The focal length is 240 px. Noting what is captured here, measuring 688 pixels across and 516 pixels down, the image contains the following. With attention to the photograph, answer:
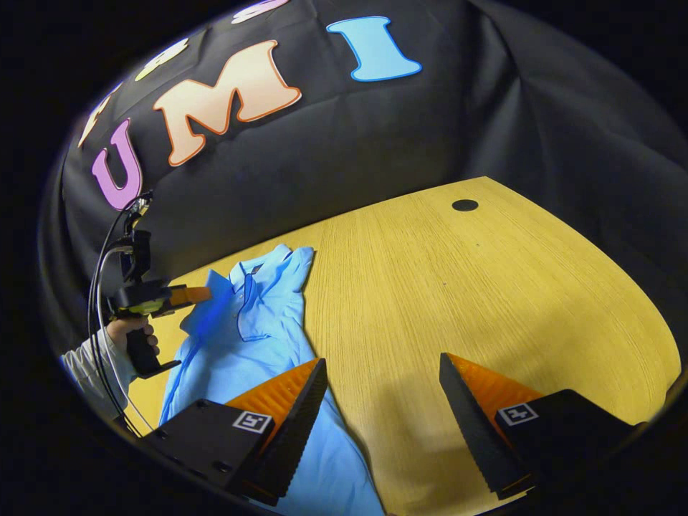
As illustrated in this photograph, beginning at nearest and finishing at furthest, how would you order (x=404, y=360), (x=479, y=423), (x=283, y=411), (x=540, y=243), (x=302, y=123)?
1. (x=479, y=423)
2. (x=283, y=411)
3. (x=404, y=360)
4. (x=540, y=243)
5. (x=302, y=123)

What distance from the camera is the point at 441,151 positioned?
460 millimetres

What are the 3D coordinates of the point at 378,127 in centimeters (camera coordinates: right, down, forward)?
(6.2, -32.5, 42.2)

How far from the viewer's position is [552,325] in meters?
0.161

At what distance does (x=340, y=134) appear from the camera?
43.1 cm

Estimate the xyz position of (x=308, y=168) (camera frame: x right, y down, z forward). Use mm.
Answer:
(-86, -226, 478)

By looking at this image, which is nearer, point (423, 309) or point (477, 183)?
point (423, 309)

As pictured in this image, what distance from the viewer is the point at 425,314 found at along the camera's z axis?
248mm

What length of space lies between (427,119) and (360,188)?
0.252 meters

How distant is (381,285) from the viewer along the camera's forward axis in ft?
1.029

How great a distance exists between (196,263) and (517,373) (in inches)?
31.75

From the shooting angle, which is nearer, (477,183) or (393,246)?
(393,246)

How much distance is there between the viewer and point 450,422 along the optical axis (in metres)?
0.137

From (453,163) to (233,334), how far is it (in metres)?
0.628

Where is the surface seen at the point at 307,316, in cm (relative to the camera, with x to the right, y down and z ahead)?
(-5.4, 9.3, 31.6)

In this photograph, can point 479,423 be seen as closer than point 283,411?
Yes

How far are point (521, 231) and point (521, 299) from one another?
0.161 metres

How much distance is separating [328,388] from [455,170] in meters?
0.584

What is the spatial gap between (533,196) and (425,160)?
393 mm

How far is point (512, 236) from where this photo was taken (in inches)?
11.44

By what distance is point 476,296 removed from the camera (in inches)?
9.41

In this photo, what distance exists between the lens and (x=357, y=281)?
1.109 feet

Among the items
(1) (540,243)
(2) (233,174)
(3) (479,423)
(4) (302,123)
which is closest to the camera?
(3) (479,423)
